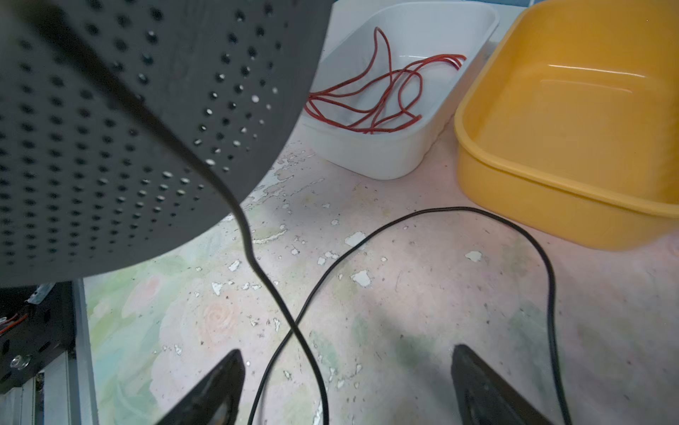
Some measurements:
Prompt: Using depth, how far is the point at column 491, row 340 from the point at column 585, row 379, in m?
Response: 0.05 m

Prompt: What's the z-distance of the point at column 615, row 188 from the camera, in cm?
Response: 20 cm, roughly.

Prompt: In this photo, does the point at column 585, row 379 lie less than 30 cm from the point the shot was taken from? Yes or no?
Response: yes

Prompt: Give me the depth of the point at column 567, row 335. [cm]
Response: Around 16 cm.

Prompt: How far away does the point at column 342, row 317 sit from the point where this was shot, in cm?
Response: 19 cm from the camera.

